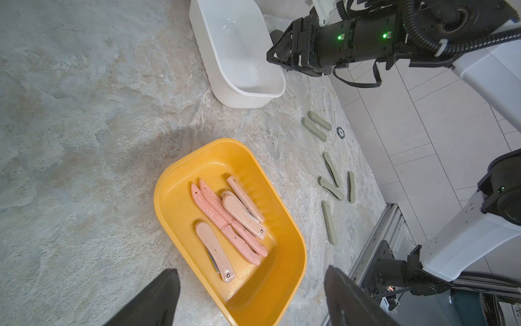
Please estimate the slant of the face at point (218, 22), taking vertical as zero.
89 deg.

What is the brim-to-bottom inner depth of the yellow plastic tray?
6.1 cm.

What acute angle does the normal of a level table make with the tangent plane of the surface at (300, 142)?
90 deg.

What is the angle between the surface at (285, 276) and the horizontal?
78 deg.

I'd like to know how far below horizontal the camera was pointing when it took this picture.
50 deg.

